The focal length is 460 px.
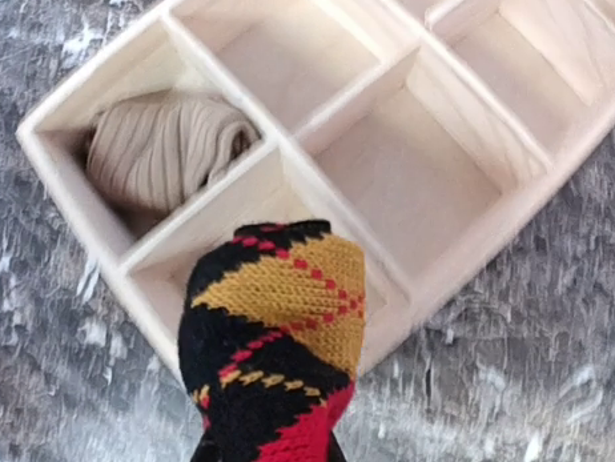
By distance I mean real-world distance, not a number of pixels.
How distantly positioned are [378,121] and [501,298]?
10.1cm

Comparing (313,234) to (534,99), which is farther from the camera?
(534,99)

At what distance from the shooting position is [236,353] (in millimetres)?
80

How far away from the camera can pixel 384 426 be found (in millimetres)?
194

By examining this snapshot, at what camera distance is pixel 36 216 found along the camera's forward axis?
0.210 m

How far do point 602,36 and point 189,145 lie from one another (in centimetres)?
19.1

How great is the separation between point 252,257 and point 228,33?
0.164 metres

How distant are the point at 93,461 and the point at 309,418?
0.587 feet

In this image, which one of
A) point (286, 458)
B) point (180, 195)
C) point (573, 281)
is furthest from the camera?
point (573, 281)

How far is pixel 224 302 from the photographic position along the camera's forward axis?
81 mm

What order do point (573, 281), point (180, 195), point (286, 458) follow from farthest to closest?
1. point (573, 281)
2. point (180, 195)
3. point (286, 458)

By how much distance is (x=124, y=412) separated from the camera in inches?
7.74

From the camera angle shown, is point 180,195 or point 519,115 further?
point 519,115

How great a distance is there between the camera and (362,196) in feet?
0.673

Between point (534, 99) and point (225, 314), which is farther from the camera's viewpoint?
point (534, 99)

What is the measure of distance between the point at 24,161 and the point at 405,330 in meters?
0.210

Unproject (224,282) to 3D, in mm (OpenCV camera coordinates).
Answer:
(-15, 9, 81)

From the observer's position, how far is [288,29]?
0.709ft

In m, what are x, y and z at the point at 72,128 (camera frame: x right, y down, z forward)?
(-0.101, -0.045, 0.176)

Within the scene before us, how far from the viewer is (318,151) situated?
0.202m

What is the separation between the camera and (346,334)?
84 millimetres

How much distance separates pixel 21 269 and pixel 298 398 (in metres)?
0.196

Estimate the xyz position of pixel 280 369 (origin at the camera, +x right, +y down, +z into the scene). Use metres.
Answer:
(-0.005, 0.025, 0.079)
